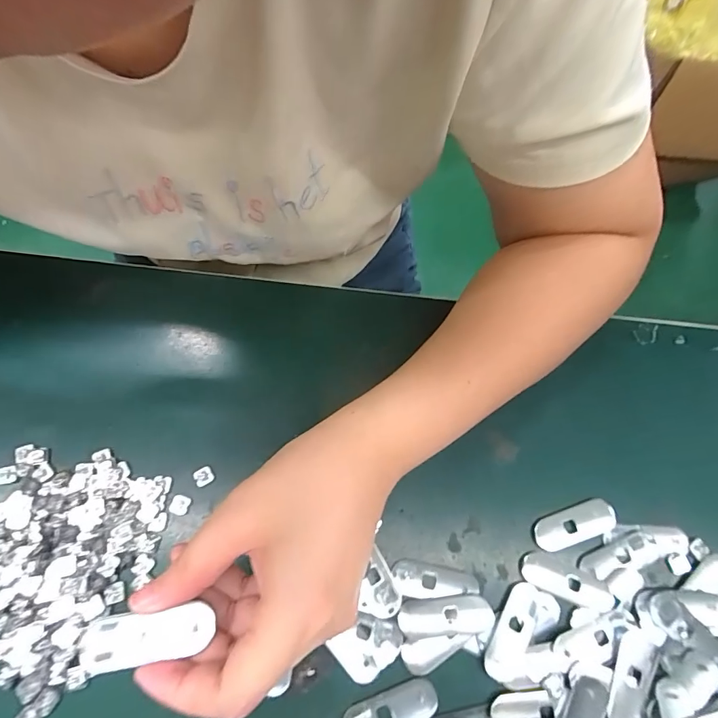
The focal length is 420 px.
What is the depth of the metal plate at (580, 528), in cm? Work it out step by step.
Opposite edges: (534, 539), (614, 510)
Actual size: about 5.1 cm
Size in pixels = sqrt((614 - 534)^2 + (539 - 510)^2) = 85 px
Distance = focal length * actual size / size in pixels = 420 * 5.1 / 85 = 25.2 cm
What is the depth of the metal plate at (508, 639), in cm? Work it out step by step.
Opposite edges: (525, 582), (500, 683)
Actual size: about 5.7 cm
Size in pixels = sqrt((525 - 500)^2 + (683 - 582)^2) = 104 px
Distance = focal length * actual size / size in pixels = 420 * 5.7 / 104 = 23.0 cm
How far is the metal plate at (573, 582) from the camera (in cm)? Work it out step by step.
Opposite edges: (522, 559), (614, 605)
Actual size: about 6.0 cm
Size in pixels = sqrt((614 - 522)^2 + (605 - 559)^2) = 103 px
Distance = focal length * actual size / size in pixels = 420 * 6.0 / 103 = 24.5 cm
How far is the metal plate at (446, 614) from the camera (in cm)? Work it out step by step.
Opposite edges: (397, 620), (493, 612)
Actual size: about 5.4 cm
Size in pixels = sqrt((493 - 397)^2 + (620 - 612)^2) = 96 px
Distance = focal length * actual size / size in pixels = 420 * 5.4 / 96 = 23.6 cm
